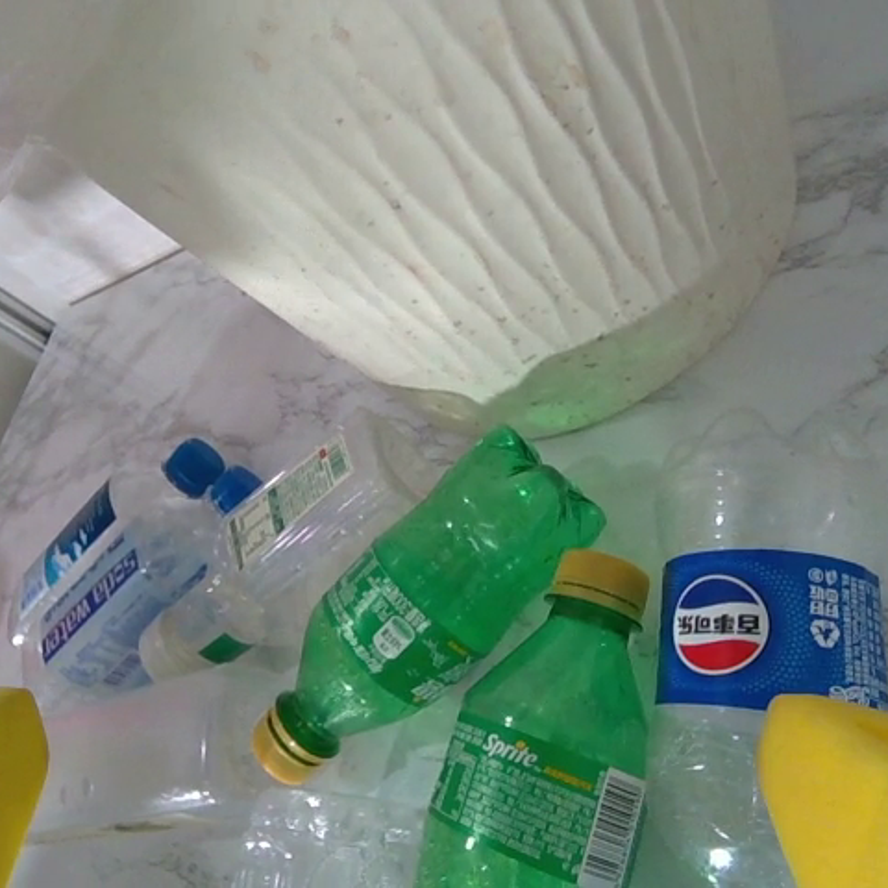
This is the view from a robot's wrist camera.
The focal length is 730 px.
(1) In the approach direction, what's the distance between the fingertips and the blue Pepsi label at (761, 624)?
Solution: About 8.0cm.
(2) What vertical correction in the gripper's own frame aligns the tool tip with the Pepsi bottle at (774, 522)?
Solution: Shift 2.6cm down.
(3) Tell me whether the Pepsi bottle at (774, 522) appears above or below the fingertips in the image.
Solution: In the image, the Pepsi bottle at (774, 522) is above the fingertips.
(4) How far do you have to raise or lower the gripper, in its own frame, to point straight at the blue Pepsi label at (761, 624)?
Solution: Move the gripper 4.5cm down.
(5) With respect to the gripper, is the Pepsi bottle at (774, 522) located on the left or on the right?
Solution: Looks like right.
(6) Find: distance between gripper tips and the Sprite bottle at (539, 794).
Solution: Distance is 12.3cm.
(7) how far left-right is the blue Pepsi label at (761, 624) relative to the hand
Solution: Roughly 9.1cm right.
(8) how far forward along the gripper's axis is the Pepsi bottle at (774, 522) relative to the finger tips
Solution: 9.9cm.
